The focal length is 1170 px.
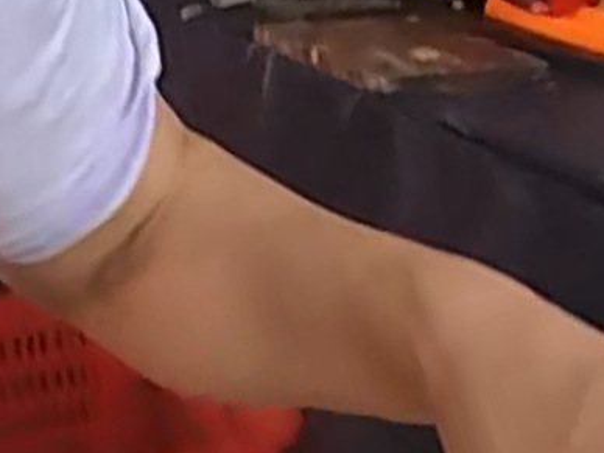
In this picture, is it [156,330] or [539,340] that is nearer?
[539,340]

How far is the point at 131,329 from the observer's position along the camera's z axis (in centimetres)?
41.5

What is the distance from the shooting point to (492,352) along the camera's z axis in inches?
10.43

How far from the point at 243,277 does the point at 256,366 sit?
0.029 m

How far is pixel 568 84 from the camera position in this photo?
4.295 ft

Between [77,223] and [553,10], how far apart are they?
1.304m

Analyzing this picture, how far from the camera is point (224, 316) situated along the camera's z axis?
379 mm

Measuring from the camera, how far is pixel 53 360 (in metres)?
1.773

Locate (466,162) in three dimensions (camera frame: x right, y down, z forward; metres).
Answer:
(0.154, -0.060, 1.090)

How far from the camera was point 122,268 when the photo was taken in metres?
0.409

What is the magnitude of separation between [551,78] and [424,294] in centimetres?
106.4

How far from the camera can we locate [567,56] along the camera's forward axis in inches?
55.45

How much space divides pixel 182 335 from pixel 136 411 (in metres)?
1.407

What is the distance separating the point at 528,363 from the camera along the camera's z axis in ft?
0.840

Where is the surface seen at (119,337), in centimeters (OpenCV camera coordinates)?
(-6.3, 3.9, 42.1)

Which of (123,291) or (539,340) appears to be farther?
(123,291)

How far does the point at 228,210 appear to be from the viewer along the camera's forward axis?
15.06 inches

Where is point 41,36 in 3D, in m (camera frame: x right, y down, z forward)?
(-0.065, -0.048, 0.303)

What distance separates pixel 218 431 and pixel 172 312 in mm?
1108

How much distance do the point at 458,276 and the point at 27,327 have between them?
1541 millimetres
